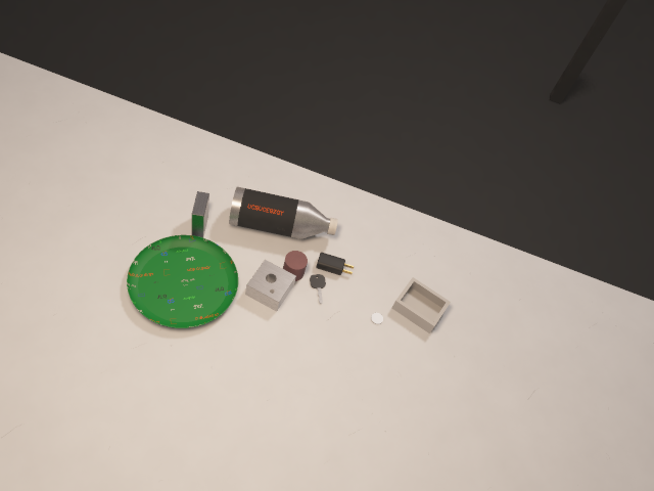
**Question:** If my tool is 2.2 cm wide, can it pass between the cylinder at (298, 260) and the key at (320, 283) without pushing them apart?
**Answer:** No.

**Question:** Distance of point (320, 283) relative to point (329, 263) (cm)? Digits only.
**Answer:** 3.9

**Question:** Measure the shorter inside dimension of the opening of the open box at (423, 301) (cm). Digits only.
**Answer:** 4.9

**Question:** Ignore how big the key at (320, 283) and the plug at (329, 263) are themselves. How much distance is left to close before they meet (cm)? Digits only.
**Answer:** 0.9

